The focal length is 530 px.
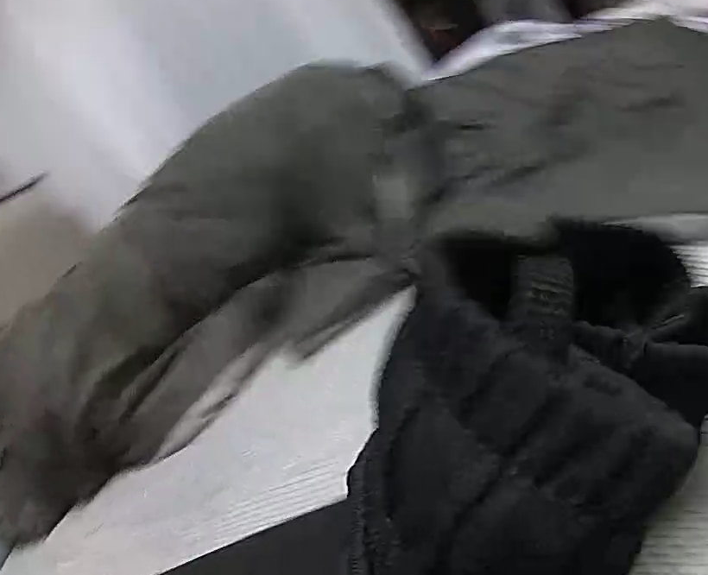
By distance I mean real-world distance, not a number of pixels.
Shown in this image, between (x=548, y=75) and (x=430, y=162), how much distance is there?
300 mm

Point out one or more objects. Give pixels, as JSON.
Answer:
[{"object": "black pants", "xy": [527, 446]}]

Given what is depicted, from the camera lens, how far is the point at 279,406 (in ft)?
2.026

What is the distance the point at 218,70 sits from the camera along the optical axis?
1.928 metres

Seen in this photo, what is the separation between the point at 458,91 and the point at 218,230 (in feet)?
1.496

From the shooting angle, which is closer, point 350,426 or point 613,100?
point 350,426

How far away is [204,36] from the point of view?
6.163ft

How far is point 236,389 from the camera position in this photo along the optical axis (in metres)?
0.724

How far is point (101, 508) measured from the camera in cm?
67.3

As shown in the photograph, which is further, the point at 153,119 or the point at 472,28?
the point at 472,28

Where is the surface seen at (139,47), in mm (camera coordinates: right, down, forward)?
(-918, -1013, 1937)

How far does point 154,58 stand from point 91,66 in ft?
1.062

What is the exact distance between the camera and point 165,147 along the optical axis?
82.58 inches

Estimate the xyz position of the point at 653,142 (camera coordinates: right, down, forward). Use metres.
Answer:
(0.333, -0.179, 0.528)

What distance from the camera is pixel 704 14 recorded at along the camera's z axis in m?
0.925

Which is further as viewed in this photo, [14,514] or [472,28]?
[472,28]

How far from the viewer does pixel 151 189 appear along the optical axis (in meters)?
0.859

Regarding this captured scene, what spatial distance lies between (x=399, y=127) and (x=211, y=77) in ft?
5.008
